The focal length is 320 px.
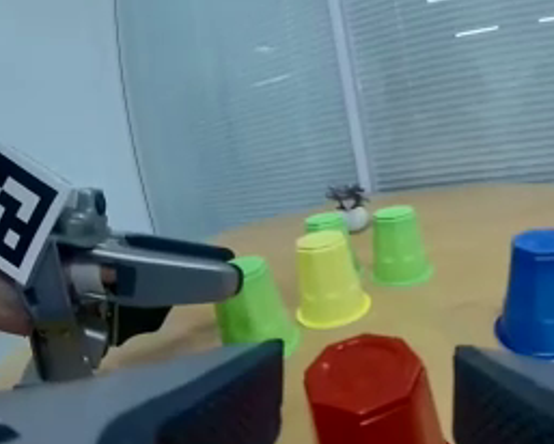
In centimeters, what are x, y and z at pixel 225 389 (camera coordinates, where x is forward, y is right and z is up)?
(7.6, -1.3, -3.9)

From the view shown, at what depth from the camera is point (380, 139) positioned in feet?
2.79

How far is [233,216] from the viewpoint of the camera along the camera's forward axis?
1256 mm

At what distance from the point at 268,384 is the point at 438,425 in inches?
3.48

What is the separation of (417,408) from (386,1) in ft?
3.07

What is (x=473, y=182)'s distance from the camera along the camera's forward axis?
73.7 cm

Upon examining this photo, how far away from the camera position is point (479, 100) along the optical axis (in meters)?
0.67

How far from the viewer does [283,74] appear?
963 mm

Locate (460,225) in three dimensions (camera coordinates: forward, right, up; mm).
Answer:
(461, 287, -10)

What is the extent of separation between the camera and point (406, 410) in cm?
10.4

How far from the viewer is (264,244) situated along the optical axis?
615mm

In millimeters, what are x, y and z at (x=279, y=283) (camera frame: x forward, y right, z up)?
(424, 2, -79)

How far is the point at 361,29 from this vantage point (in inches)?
30.94

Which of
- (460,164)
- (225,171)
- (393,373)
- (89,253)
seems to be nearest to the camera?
(393,373)

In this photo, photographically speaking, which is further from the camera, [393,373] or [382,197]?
[382,197]

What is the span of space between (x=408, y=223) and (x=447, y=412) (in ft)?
0.65

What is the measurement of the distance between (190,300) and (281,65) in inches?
36.05

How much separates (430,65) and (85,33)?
1571 mm

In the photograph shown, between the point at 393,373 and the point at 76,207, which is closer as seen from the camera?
the point at 393,373

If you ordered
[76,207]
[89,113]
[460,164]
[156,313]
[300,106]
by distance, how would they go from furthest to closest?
[89,113], [300,106], [460,164], [156,313], [76,207]

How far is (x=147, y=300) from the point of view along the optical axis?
21.1 centimetres

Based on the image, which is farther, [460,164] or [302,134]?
[302,134]

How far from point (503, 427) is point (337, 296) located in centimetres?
22.6
